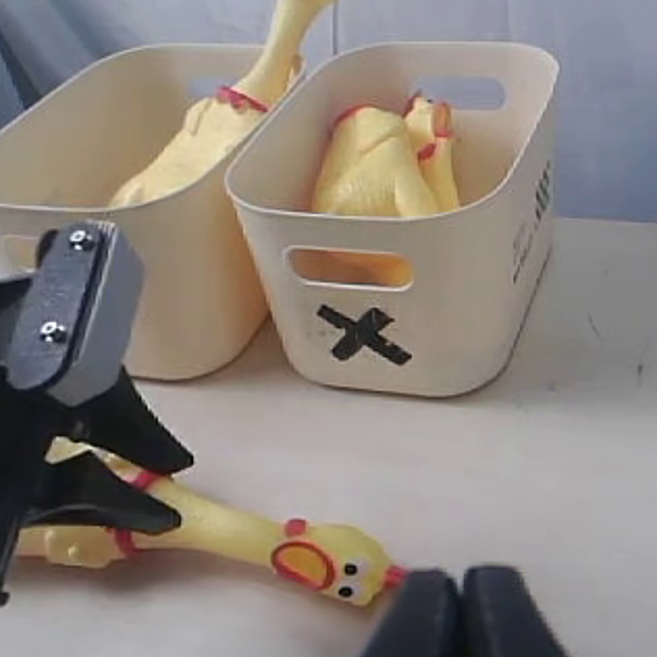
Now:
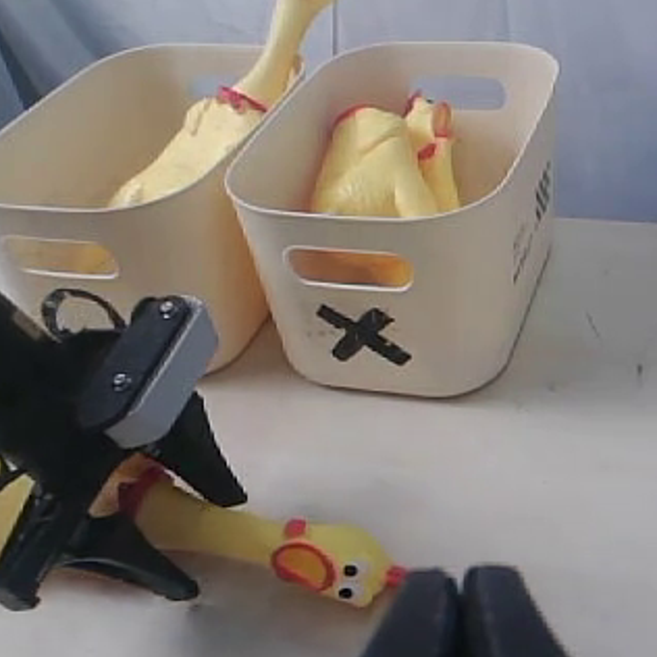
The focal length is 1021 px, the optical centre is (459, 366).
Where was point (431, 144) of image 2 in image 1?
[431, 144]
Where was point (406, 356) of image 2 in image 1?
[406, 356]
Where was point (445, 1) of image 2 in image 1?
[446, 0]
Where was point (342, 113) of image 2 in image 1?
[342, 113]
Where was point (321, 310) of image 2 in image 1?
[321, 310]
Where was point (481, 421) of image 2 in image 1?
[481, 420]
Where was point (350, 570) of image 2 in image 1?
[350, 569]
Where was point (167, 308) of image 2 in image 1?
moved
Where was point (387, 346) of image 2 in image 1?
[387, 345]
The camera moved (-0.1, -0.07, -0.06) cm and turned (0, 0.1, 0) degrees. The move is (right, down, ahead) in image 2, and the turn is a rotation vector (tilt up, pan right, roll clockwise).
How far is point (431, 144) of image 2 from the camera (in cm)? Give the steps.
Match in image 1: (431, 144)
Lens distortion: small
Corrected for the turn = (431, 144) rotated by (0, -0.1, 0) degrees = (429, 144)
Parallax in x = 429 - 431 = -2 px, too small to triangulate
Depth by eye: about 75.6 cm
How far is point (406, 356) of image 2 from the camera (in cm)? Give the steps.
Match in image 1: (406, 356)
Lens distortion: small
Corrected for the turn = (406, 356) rotated by (0, -0.1, 0) degrees = (404, 356)
Parallax in x = 404 - 406 = -2 px, too small to triangulate
Depth by eye: about 64.6 cm
